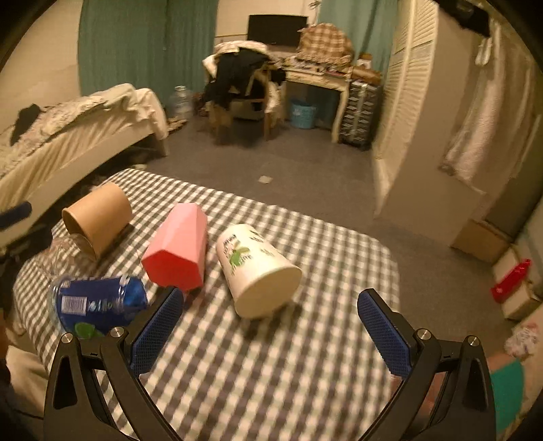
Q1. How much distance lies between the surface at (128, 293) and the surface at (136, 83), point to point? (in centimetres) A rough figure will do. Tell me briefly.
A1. roughly 338 cm

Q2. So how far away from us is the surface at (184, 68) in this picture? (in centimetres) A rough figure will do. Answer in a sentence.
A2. I'd say 241 cm.

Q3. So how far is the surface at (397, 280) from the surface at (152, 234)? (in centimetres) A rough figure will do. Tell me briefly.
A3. Estimated: 36 cm.

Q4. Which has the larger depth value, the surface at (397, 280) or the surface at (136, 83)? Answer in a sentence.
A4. My answer is the surface at (136, 83).

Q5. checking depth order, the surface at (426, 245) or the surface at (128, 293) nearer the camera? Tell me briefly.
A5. The surface at (128, 293), by the look of it.

